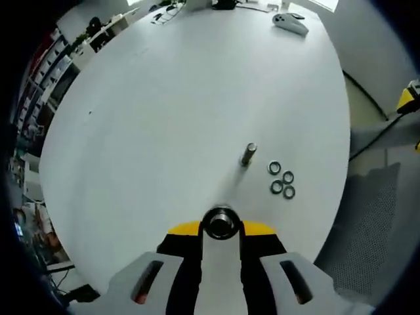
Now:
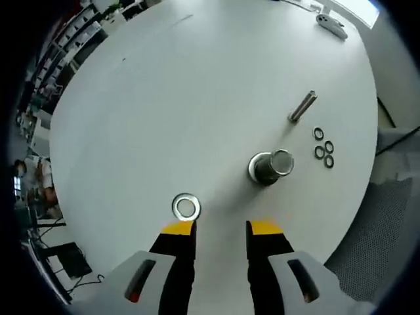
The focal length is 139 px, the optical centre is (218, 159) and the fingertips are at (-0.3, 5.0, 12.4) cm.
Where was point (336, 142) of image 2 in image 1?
[296, 168]
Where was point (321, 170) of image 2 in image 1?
[281, 204]
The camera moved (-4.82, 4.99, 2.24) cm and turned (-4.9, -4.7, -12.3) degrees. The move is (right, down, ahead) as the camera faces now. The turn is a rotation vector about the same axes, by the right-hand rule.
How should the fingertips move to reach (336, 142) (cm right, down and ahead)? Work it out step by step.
In image 1: (296, 168)
Lens distortion: too large to triangulate
Estimated depth ≈ 14.8 cm
Right of the camera ≈ 17.2 cm
Down from the camera ≈ -2.6 cm
Offset = (right, down, depth) − fingertips = (17.2, -2.6, 14.8) − (-0.3, 5.0, 12.4) = (17.5, -7.6, 2.4) cm
Would closing now pinch that exact spot? no
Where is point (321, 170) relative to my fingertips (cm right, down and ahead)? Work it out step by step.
In image 1: (281, 204)
Lens distortion: too large to triangulate
Estimated depth ≈ 14.6 cm
Right of the camera ≈ 13.5 cm
Down from the camera ≈ 1.4 cm
Offset = (right, down, depth) − fingertips = (13.5, 1.4, 14.6) − (-0.3, 5.0, 12.4) = (13.8, -3.6, 2.2) cm
Would closing now pinch that exact spot? no
